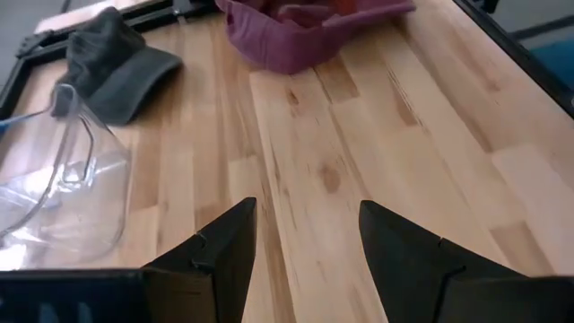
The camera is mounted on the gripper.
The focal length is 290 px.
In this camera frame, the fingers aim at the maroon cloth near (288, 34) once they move up.
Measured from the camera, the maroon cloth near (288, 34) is 36 centimetres away.
